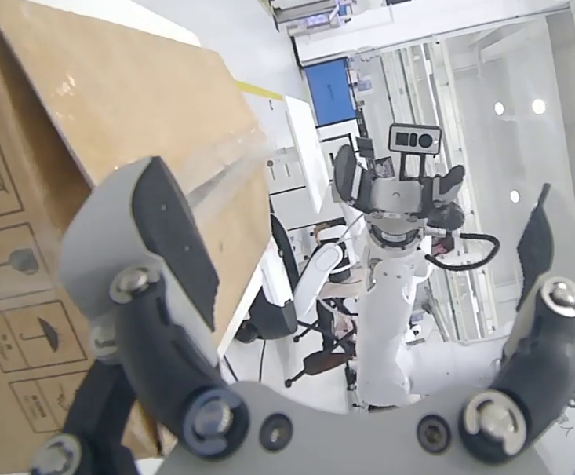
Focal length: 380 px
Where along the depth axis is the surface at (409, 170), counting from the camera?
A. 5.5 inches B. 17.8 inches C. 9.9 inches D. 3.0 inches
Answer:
B. 17.8 inches
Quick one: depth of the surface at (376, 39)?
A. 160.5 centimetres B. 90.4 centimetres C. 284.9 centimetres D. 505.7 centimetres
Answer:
D. 505.7 centimetres
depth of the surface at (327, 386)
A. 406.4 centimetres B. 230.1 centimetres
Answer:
A. 406.4 centimetres
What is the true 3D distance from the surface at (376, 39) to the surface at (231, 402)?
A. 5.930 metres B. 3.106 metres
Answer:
A. 5.930 metres
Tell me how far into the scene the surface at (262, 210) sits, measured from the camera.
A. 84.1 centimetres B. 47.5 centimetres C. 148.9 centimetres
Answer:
B. 47.5 centimetres
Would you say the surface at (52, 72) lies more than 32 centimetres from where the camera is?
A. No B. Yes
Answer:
A. No
